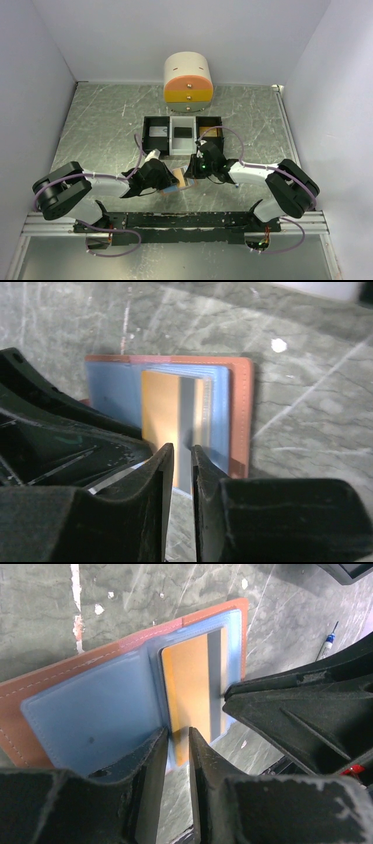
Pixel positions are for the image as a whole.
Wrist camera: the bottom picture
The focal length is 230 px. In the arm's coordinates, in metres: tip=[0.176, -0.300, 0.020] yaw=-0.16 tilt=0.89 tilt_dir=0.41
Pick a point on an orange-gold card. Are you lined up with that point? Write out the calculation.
Orange-gold card: at (186, 680)
Spot straight below the gripper: (180, 730)
Offset right in the picture ≈ 0.004 m
Offset up in the picture ≈ 0.035 m
Picture right, in the arm's axes = (cos(yaw), sin(yaw)) = (cos(-0.16), sin(-0.16)) = (0.987, -0.159)
Picture up, in the arm's axes = (-sin(yaw), cos(yaw)) = (0.159, 0.987)
Move = offset right × picture right + offset up × picture up = 0.004 × (0.987, -0.159) + 0.035 × (0.159, 0.987) = (0.010, 0.034) m
Goal = tip + move = (0.176, -0.300) + (0.010, 0.034) = (0.186, -0.266) m
Length of the move = √(0.010² + 0.034²) = 0.035 m
Lined up (within 0.02 m)? 0.035 ≥ 0.02, so no
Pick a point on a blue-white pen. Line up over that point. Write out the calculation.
Blue-white pen: at (326, 645)
Spot straight below the gripper: (180, 730)
Offset right in the picture ≈ 0.288 m
Offset up in the picture ≈ 0.019 m
Picture right, in the arm's axes = (cos(yaw), sin(yaw)) = (cos(-0.16), sin(-0.16)) = (0.987, -0.159)
Picture up, in the arm's axes = (-sin(yaw), cos(yaw)) = (0.159, 0.987)
Move = offset right × picture right + offset up × picture up = 0.288 × (0.987, -0.159) + 0.019 × (0.159, 0.987) = (0.287, -0.027) m
Goal = tip + move = (0.176, -0.300) + (0.287, -0.027) = (0.463, -0.327) m
Length of the move = √(0.287² + (-0.027)²) = 0.288 m
Lined up to begin with (within 0.02 m)? 0.288 ≥ 0.02, so no
